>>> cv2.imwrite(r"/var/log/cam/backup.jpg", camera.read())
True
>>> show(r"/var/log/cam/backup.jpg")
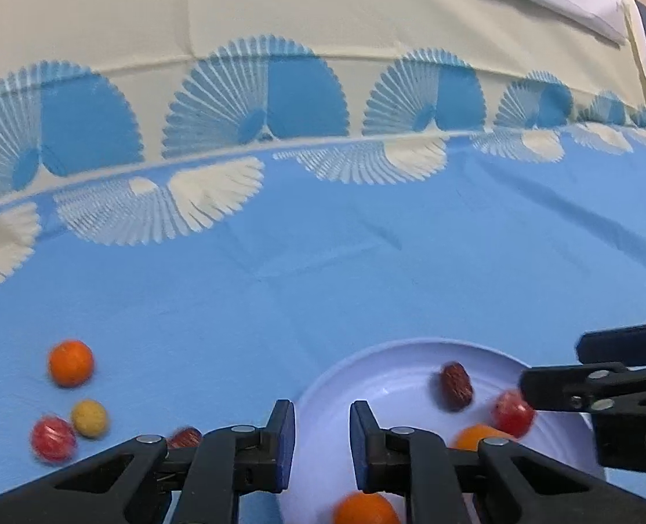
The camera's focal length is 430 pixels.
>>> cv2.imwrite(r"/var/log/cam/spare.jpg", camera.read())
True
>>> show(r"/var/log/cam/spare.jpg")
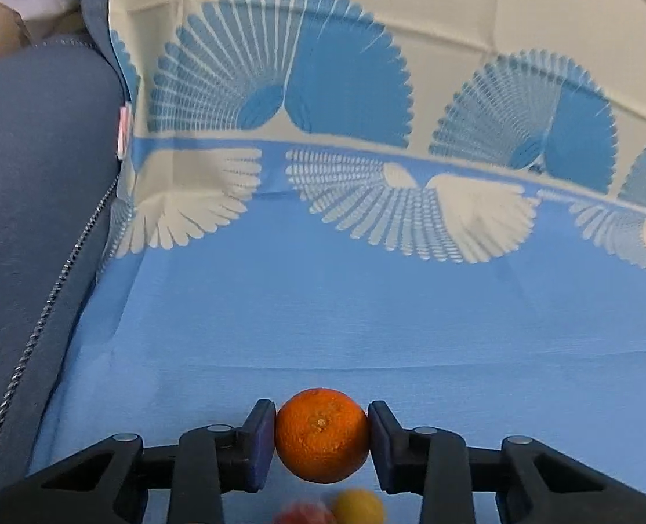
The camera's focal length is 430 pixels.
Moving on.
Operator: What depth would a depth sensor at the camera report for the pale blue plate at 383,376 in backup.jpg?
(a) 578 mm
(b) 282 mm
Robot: b
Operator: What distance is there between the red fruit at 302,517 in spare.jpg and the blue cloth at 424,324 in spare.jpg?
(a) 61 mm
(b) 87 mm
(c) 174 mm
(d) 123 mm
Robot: c
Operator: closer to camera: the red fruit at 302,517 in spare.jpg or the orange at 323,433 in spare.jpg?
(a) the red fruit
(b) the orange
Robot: b
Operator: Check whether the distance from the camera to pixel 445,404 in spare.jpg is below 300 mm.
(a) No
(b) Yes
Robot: b
